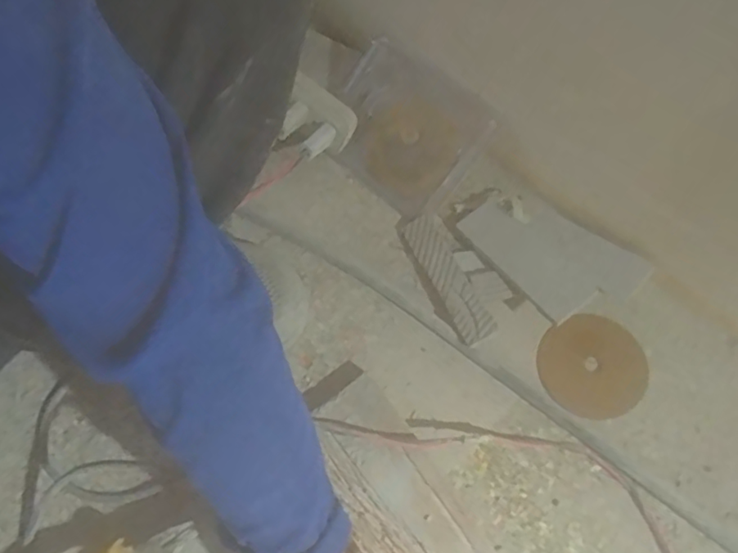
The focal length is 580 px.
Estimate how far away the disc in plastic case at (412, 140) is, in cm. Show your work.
Opposite edges: (331, 56), (471, 164)
Real size ≈ 19.1 cm
Size in the image = √((471 - 331)² + (164 - 56)²) = 177 px
Depth = focal length × real size / size in the image = 580 × 19.1 / 177 = 62.6 cm
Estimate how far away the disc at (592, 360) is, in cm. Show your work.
Opposite edges: (536, 366), (648, 366)
Real size ≈ 10.9 cm
Size in the image = 648 - 536 = 112 px
Depth = focal length × real size / size in the image = 580 × 10.9 / 112 = 56.4 cm
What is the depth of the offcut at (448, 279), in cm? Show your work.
Opposite edges: (413, 219), (481, 340)
Real size ≈ 14.0 cm
Size in the image = √((481 - 413)² + (340 - 219)²) = 139 px
Depth = focal length × real size / size in the image = 580 × 14.0 / 139 = 58.4 cm
